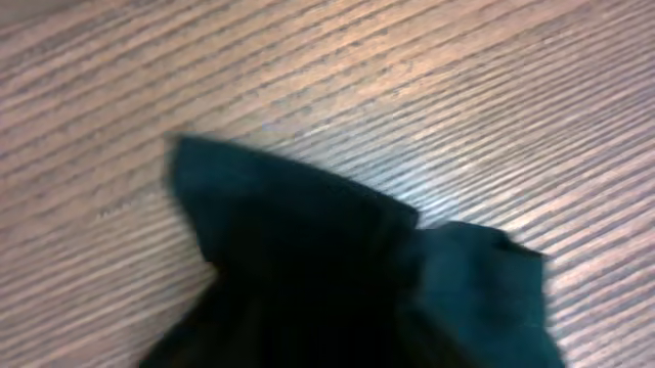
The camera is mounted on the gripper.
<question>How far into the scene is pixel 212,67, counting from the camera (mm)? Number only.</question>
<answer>121</answer>
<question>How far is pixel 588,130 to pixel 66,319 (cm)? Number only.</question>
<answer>18</answer>
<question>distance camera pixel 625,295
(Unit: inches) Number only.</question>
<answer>4</answer>
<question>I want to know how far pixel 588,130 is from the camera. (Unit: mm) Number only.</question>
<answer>114</answer>
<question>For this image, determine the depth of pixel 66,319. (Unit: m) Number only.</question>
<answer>0.10</answer>
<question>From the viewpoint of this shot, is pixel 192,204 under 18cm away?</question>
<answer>yes</answer>
